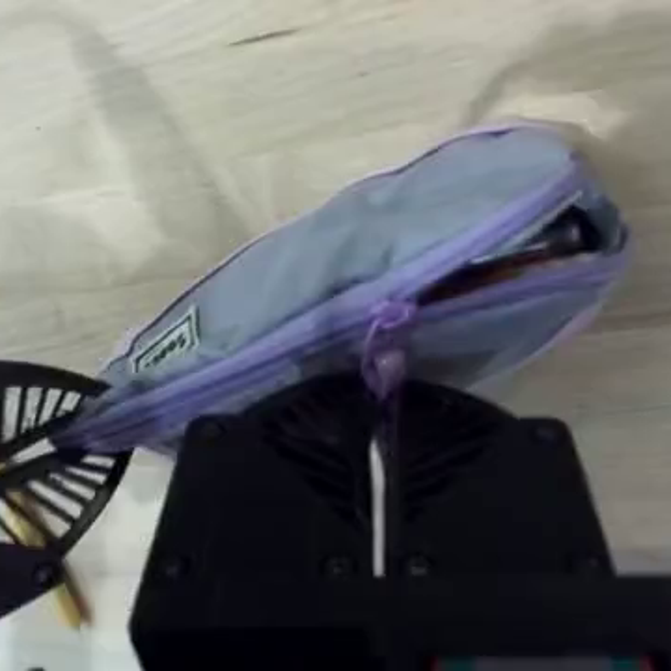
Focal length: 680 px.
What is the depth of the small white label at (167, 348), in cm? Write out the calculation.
True size ≈ 2.6 cm
Edges: (142, 370), (197, 323)
Apparent size = √((197 − 142)² + (370 − 323)²) = 72 px
Depth = focal length × true size ÷ apparent size = 680 × 2.6 ÷ 72 = 24.6 cm
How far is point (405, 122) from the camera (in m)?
0.27
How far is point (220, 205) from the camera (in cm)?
30.1
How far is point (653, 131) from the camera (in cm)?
24.9
